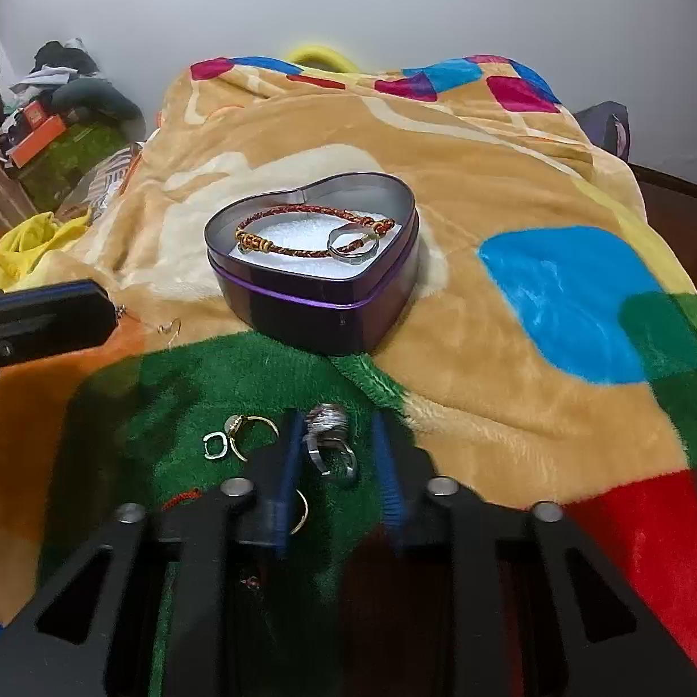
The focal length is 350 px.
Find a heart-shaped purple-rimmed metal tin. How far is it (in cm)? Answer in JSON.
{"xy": [310, 313], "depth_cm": 12.1}
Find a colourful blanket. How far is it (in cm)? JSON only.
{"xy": [554, 359], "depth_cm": 11.3}
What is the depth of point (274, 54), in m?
1.03
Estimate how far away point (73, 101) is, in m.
0.96
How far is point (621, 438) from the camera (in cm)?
8.5
